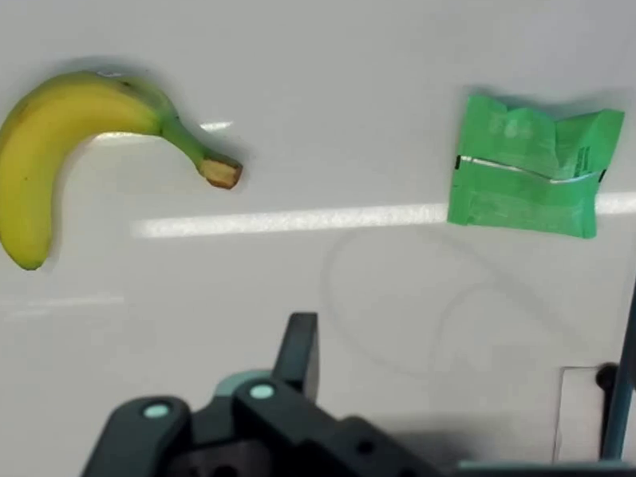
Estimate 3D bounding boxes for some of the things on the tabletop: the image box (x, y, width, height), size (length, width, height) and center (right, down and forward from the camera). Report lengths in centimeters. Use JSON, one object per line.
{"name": "green snack packet", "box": [448, 95, 176, 143], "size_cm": [9.5, 8.3, 2.5], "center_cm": [13.9, -4.5, 37.9]}

